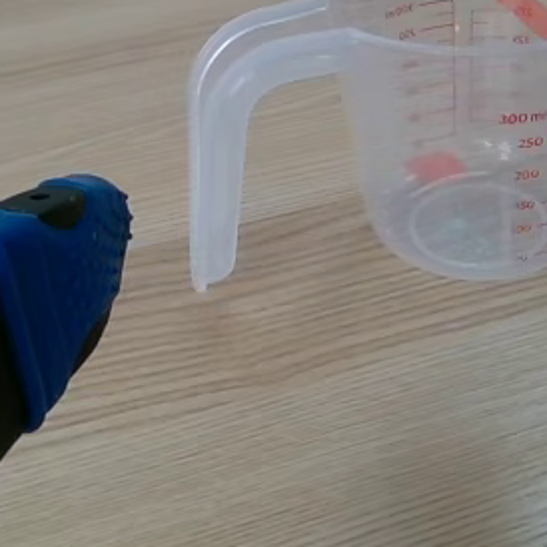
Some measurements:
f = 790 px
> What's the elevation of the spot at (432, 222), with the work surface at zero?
Approx. 2.4 cm
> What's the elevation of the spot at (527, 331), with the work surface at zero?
Approx. 0.0 cm
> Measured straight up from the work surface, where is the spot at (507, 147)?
Approx. 5.5 cm
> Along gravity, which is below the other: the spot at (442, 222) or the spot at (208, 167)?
The spot at (442, 222)
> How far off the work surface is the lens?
Approx. 17.1 cm
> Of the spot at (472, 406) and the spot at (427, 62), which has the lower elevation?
The spot at (472, 406)
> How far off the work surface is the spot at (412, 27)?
Approx. 6.4 cm
